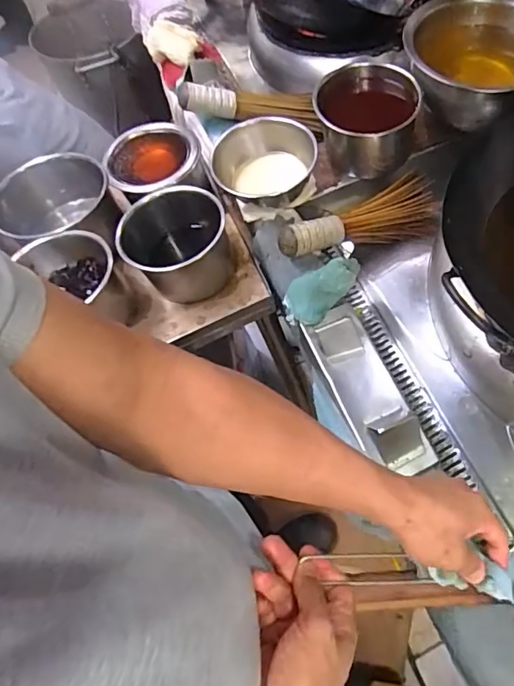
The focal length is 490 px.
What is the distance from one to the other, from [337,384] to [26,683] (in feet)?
1.53

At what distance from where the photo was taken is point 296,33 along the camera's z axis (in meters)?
0.95

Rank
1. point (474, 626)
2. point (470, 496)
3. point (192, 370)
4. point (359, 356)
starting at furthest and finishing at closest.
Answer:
point (359, 356), point (474, 626), point (470, 496), point (192, 370)

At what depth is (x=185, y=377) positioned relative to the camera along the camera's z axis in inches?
15.04

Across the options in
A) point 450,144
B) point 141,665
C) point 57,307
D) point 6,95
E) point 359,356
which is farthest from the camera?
point 6,95

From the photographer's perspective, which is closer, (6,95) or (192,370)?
(192,370)

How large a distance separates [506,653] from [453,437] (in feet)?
0.82

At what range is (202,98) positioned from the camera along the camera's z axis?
0.87 meters

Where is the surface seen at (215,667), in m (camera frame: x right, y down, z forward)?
(-0.018, 0.199, 0.340)

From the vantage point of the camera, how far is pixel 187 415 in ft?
1.26

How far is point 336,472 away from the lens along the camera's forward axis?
0.42 meters

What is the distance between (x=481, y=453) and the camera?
64.2 cm

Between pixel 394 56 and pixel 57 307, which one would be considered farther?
pixel 394 56

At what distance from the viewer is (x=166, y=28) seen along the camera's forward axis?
1.01m

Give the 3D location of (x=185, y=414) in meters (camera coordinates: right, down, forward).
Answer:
(-0.046, 0.048, 0.383)

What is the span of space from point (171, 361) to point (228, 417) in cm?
6.0

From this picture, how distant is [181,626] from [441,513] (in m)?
0.23

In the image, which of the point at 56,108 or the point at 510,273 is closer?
the point at 510,273

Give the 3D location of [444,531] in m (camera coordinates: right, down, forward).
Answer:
(0.169, 0.163, 0.420)

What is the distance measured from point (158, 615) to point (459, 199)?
1.665 feet

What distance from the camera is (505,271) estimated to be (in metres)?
0.71

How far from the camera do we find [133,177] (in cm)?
84.1

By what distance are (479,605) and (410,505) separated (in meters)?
0.18
